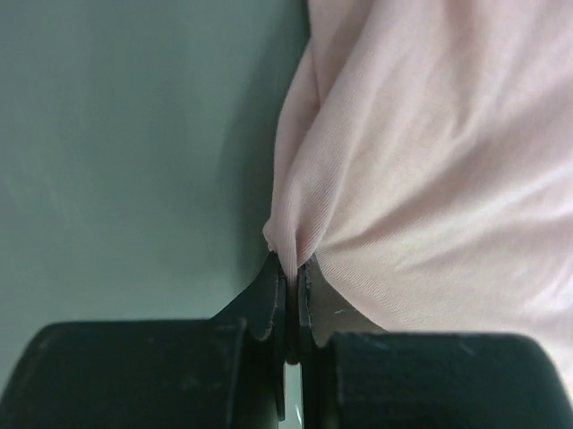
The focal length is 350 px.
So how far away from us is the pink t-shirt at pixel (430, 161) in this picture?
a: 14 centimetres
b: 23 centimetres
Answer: a: 14 centimetres
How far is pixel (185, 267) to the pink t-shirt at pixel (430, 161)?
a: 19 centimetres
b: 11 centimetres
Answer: b: 11 centimetres
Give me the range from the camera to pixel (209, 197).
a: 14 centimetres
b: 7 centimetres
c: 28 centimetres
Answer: a: 14 centimetres
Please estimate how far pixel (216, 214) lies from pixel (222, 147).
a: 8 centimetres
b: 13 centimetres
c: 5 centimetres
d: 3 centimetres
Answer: d: 3 centimetres
